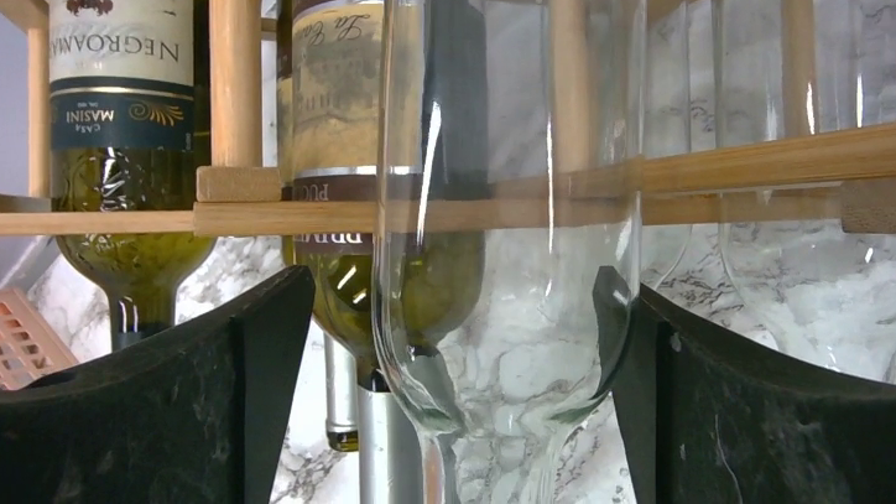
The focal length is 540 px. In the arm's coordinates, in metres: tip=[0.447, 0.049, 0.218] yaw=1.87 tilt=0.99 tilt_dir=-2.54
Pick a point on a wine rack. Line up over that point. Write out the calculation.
Wine rack: at (889, 176)
Spot straight below the gripper: (455, 278)
Error right in the image ≈ 0.093 m
Error up in the image ≈ 0.019 m
Image right, in the arm's axes = (cos(yaw), sin(yaw)) = (cos(1.87), sin(1.87)) = (-0.295, 0.956)
Image up, in the arm's axes = (-sin(yaw), cos(yaw)) = (-0.956, -0.295)
Move = error right · image right + error up · image up = 0.093 · (-0.295, 0.956) + 0.019 · (-0.956, -0.295) = (-0.046, 0.083) m
Goal = tip + move = (0.447, 0.049) + (-0.046, 0.083) = (0.401, 0.132) m
Length of the move = √((-0.046)² + 0.083²) = 0.095 m
Already lined up (within 0.02 m)? 0.095 ≥ 0.02, so no
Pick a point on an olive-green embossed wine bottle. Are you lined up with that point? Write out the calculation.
Olive-green embossed wine bottle: at (126, 1)
Spot straight below the gripper: (455, 278)
Error right in the image ≈ -0.174 m
Error up in the image ≈ 0.120 m
Image right, in the arm's axes = (cos(yaw), sin(yaw)) = (cos(1.87), sin(1.87)) = (-0.295, 0.956)
Image up, in the arm's axes = (-sin(yaw), cos(yaw)) = (-0.956, -0.295)
Move = error right · image right + error up · image up = -0.174 · (-0.295, 0.956) + 0.120 · (-0.956, -0.295) = (-0.063, -0.202) m
Goal = tip + move = (0.447, 0.049) + (-0.063, -0.202) = (0.384, -0.153) m
Length of the move = √((-0.063)² + (-0.202)²) = 0.212 m
Lined up (within 0.02 m)? 0.212 ≥ 0.02, so no
